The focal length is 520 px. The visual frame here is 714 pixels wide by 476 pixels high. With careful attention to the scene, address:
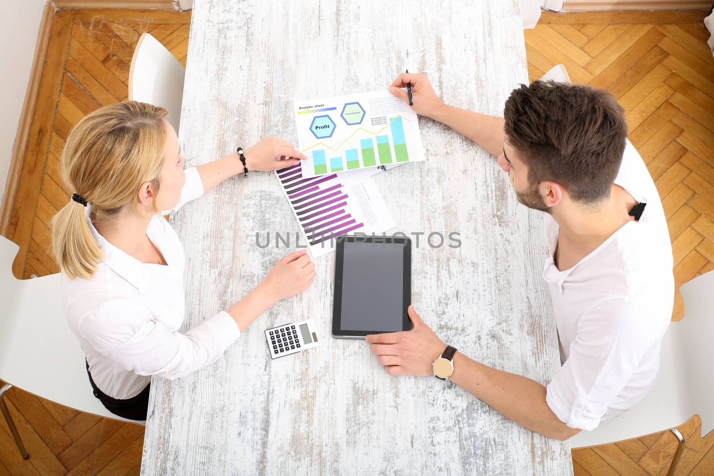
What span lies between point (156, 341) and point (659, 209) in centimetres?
124

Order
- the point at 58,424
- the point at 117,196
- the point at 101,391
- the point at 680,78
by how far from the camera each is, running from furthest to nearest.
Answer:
the point at 680,78 → the point at 58,424 → the point at 101,391 → the point at 117,196

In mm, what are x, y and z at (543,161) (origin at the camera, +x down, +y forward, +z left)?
(-170, 1161, -416)

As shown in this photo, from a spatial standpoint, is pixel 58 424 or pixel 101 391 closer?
pixel 101 391

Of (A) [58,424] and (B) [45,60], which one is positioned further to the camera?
(B) [45,60]

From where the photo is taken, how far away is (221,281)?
1356 mm

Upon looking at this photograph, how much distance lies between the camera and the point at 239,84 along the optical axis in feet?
5.08

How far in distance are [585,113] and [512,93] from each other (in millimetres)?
179

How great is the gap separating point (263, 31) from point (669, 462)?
2.14m

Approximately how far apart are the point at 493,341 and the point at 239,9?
1.26 metres

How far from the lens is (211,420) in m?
1.22

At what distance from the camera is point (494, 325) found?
4.27ft

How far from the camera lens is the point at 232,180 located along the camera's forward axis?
1465 mm

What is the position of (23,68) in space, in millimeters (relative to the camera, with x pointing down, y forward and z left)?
(-832, 2559, 1642)

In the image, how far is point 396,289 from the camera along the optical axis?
1335mm

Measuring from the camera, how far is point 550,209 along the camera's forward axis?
3.97ft

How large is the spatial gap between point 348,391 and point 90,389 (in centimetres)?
83

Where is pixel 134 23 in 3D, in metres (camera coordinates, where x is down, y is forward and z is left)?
(-1.16, 2.80, 1.20)

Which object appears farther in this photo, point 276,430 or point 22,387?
point 22,387

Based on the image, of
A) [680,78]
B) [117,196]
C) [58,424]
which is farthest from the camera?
[680,78]

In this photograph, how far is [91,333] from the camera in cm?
115

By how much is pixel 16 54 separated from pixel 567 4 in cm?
278

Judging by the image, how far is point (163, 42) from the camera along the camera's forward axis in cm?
275
